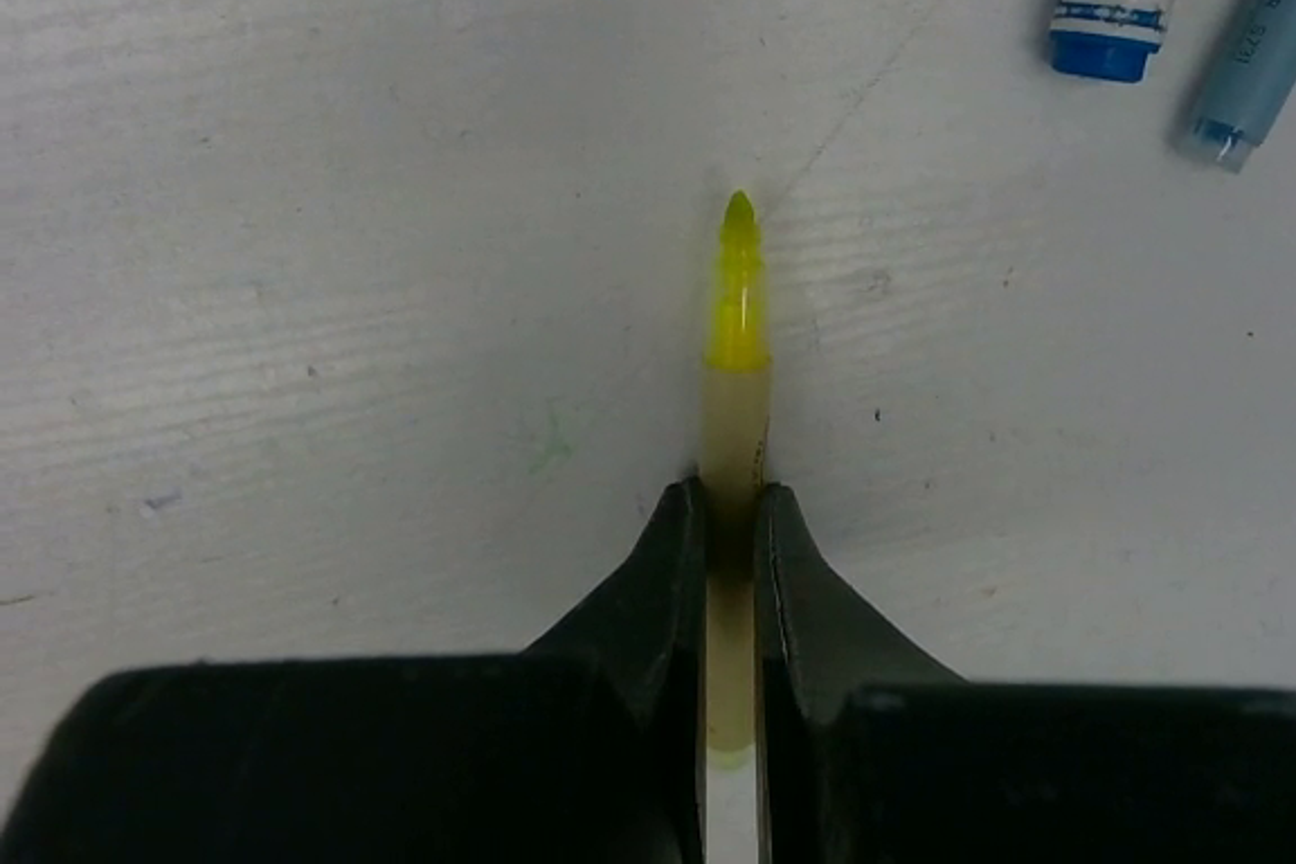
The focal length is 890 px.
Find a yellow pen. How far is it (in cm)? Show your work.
Pixel: (736, 345)
Opposite edges: (701, 475), (764, 478)
Size in the image = sqrt((764 - 701)**2 + (478 - 475)**2) = 63 px
Physical size ~ 1.0 cm
Depth = focal length * physical size / size in the image = 890 * 1.0 / 63 = 14.1 cm
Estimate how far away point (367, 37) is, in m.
0.12
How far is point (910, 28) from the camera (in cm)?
12.9
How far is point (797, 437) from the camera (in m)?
0.15
